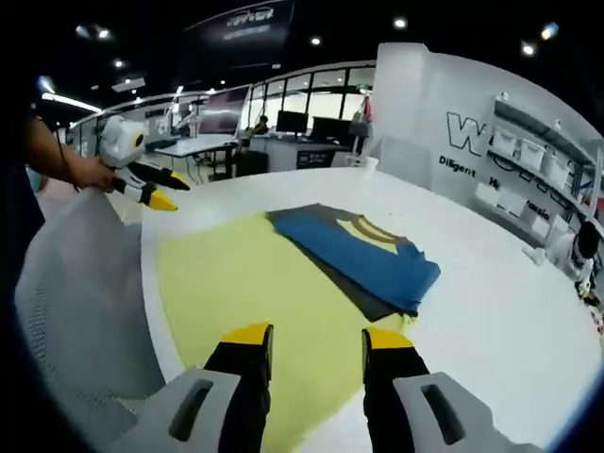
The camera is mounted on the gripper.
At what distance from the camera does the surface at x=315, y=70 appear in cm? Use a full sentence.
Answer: The image puts the surface at x=315, y=70 at a depth of 330.0 cm.
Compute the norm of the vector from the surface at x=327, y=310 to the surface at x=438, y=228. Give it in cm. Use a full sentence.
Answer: The actual distance between the surface at x=327, y=310 and the surface at x=438, y=228 is close to 44.9 cm.
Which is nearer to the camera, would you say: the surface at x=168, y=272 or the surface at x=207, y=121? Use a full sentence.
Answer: Looking at the surface at x=168, y=272 and the surface at x=207, y=121, what sits nearer the lens is the surface at x=168, y=272.
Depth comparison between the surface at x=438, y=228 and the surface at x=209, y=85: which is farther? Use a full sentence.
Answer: Between the surface at x=209, y=85 and the surface at x=438, y=228, the one that lies farther from the camera is the surface at x=209, y=85.
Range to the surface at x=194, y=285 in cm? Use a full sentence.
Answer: The estimated depth of the surface at x=194, y=285 from the camera is 23.7 cm.
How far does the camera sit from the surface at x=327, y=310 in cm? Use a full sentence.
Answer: The surface at x=327, y=310 lies at roughly 23.6 cm from the camera.
